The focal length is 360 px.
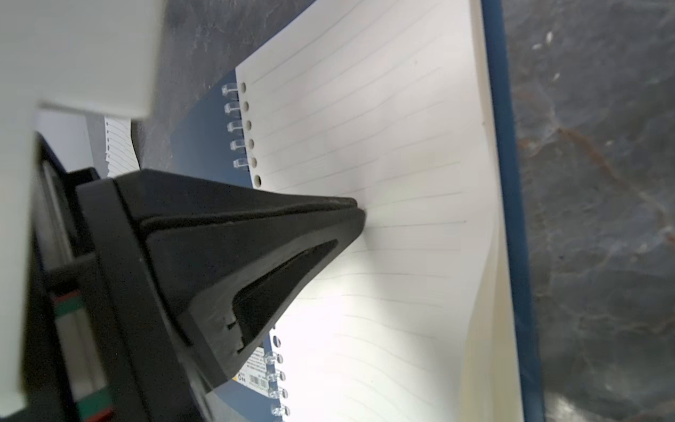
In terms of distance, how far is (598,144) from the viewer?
0.085 metres

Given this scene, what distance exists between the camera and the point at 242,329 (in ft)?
0.449

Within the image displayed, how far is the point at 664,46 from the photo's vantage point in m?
0.074

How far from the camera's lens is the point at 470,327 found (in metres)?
0.114

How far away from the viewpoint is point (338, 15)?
0.157 meters

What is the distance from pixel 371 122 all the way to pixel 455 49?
4.2 centimetres

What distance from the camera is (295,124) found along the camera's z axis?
187mm

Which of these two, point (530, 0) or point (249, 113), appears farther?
point (249, 113)

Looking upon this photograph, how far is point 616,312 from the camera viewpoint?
0.269 ft

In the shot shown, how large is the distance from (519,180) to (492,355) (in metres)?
0.053

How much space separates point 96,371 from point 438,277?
97mm

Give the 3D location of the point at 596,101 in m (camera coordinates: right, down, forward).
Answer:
(0.065, -0.025, 0.085)

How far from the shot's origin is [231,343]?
124 mm

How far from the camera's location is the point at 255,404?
0.254 metres

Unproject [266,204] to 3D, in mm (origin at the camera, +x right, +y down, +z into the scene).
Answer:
(-22, -1, 123)

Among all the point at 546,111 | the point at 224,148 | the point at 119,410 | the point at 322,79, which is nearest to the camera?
the point at 119,410

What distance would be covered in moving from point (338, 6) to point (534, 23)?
85mm

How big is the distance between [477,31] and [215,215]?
0.308ft

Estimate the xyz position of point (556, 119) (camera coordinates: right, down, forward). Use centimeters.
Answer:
(5.9, -2.3, 9.2)

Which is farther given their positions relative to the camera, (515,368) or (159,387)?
(515,368)

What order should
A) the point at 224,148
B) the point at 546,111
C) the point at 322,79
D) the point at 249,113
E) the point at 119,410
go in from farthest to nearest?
the point at 224,148, the point at 249,113, the point at 322,79, the point at 546,111, the point at 119,410

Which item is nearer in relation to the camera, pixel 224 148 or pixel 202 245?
pixel 202 245

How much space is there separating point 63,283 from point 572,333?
12.9cm
